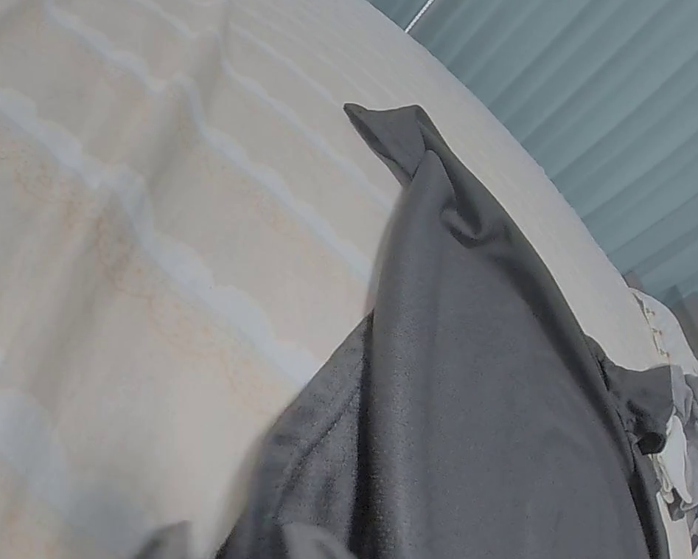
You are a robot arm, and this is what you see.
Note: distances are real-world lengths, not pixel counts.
- How far does point (119,92) sit from point (268,411)? Answer in a sentence.
- That's roughly 156 mm.
- What's the depth to point (463,350)? Tell me briefly.
- Around 209 mm.
- Depth check: which is nearer the camera, point (67,242) or point (329,189)? Answer in a sentence.
- Point (67,242) sits closer.
- So how far away from us is point (268,411) in this picture? Answer in a sentence.
- I'd say 111 mm.
- I'm checking: point (329,339) further than 60 mm from the camera?
- yes
